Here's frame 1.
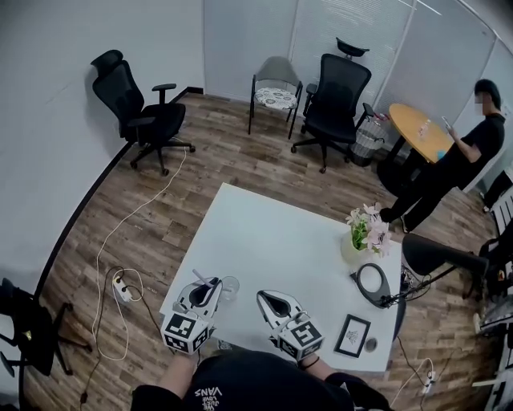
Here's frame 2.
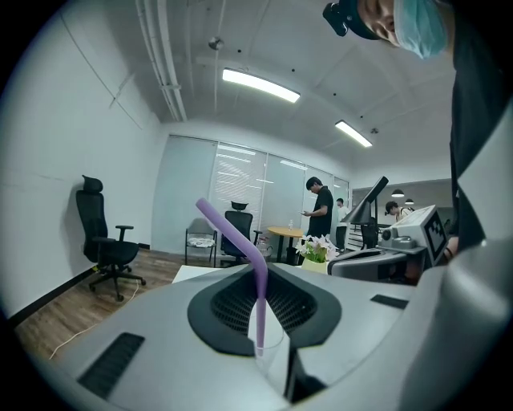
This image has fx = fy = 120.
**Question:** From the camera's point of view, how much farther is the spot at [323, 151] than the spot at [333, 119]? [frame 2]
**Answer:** 0.76 metres

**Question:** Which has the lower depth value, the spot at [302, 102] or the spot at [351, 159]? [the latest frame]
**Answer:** the spot at [302, 102]

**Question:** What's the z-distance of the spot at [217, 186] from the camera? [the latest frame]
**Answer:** 2.31 metres

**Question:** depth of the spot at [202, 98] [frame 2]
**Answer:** 2.14 metres

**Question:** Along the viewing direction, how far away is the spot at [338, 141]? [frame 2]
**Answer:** 2.59 metres

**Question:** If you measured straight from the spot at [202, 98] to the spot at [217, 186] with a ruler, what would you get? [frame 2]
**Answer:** 2.18 metres

